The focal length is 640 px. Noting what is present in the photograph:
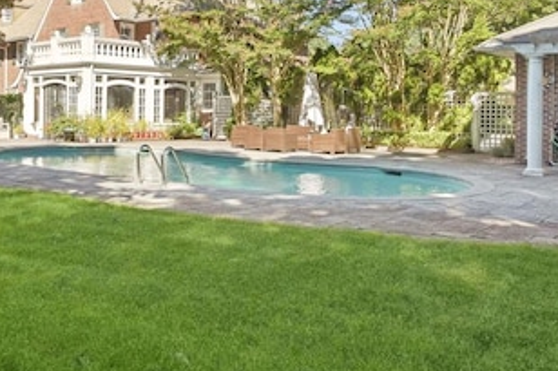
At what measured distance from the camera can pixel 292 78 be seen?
79.3ft

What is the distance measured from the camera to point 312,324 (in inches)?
161

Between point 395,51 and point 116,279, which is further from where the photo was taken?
point 395,51

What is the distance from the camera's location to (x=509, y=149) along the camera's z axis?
58.7ft

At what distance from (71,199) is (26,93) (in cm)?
2098

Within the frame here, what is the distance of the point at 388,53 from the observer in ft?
67.2

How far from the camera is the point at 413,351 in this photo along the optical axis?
146 inches

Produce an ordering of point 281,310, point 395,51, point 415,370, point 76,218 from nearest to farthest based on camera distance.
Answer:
point 415,370, point 281,310, point 76,218, point 395,51

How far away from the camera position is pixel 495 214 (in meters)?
8.17

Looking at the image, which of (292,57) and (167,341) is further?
(292,57)

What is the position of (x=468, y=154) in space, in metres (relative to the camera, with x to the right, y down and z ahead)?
(5.15, -0.90, 18.33)

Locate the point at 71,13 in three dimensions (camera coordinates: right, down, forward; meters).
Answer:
(-9.67, -8.02, 28.69)

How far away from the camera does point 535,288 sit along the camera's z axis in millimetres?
4898

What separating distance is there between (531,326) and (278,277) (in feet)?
5.80

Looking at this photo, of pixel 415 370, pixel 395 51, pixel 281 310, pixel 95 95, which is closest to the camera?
pixel 415 370

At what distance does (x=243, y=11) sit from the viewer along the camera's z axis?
22.1 meters

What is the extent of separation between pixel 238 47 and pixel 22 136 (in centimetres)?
1114

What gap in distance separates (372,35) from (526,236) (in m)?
13.3

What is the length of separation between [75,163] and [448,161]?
31.1ft

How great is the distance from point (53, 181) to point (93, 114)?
46.9 ft

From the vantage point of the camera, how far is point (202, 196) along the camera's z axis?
361 inches

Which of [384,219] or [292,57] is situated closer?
[384,219]

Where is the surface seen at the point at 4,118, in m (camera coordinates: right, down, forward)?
(-12.88, -3.13, 28.96)
